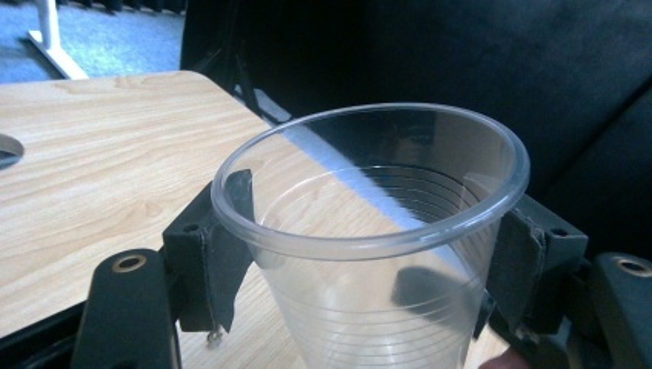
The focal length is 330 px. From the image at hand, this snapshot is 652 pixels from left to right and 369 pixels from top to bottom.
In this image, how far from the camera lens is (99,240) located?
0.724ft

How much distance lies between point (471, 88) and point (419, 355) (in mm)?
979

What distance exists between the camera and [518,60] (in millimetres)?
845

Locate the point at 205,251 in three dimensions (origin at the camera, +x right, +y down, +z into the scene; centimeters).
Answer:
(-2.6, 1.5, 7.3)

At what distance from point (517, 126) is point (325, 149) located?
0.915 metres

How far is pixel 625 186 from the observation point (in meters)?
0.775

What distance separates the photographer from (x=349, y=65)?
113.4 cm

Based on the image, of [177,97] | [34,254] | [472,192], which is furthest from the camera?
[177,97]

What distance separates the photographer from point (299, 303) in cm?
7.9

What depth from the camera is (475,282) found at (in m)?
0.077

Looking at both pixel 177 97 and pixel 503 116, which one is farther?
pixel 503 116

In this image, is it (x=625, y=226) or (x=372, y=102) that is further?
(x=372, y=102)

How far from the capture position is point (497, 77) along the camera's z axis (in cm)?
88.4

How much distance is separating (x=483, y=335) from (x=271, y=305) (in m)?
0.184

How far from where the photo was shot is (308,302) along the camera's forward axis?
7.6cm

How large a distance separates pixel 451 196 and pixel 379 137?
36mm

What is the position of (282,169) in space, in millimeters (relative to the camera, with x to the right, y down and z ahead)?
(-16, -6, 122)
